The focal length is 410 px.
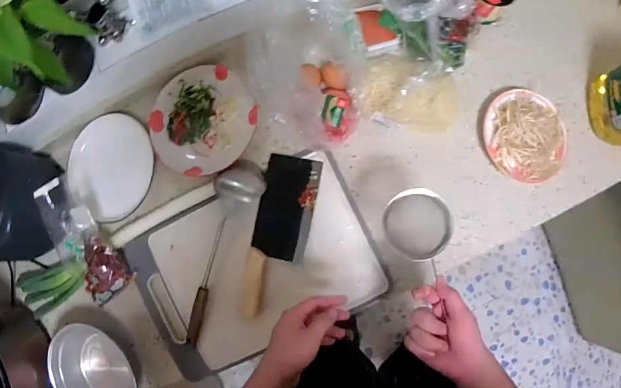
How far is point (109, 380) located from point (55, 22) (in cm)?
67.0

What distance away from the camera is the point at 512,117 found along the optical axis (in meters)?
0.681

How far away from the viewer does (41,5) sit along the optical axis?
346 mm

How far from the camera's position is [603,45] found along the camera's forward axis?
2.462 ft

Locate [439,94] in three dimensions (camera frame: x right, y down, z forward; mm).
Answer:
(222, -176, 682)

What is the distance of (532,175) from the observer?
0.702m

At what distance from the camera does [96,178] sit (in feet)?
2.478

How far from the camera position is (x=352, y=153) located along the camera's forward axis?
0.736 metres

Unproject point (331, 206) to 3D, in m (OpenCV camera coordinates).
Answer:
(0.037, 0.021, 0.724)

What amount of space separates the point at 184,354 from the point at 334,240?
0.356 meters

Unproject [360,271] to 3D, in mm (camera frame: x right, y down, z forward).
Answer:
(83, 133, 694)

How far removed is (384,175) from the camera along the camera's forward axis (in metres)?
0.743

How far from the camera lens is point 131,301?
72.6 cm

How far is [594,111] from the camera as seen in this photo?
695 millimetres
